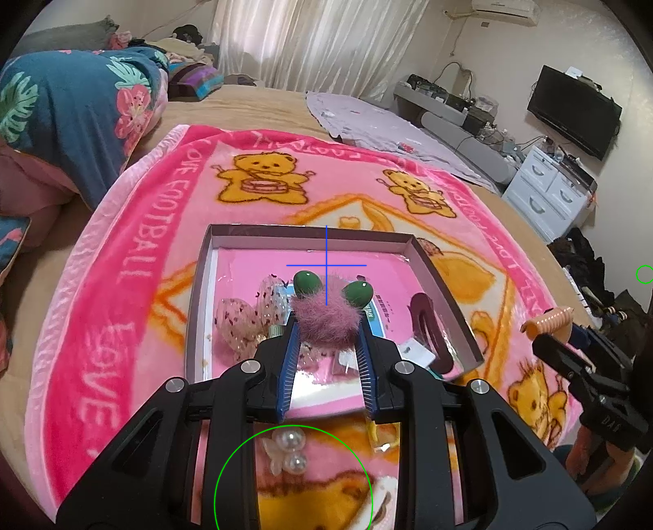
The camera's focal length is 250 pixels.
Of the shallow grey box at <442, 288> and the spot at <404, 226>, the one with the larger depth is the spot at <404, 226>.
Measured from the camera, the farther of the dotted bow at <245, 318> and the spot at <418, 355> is the spot at <418, 355>.
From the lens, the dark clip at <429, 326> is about 276 mm away.
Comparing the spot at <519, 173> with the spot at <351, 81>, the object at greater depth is the spot at <351, 81>.
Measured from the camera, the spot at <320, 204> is 436 mm away.
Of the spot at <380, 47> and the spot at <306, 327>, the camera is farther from the spot at <380, 47>.
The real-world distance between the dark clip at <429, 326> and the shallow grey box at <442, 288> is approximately 68 mm.
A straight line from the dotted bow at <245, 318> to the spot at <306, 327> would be 128 mm long.
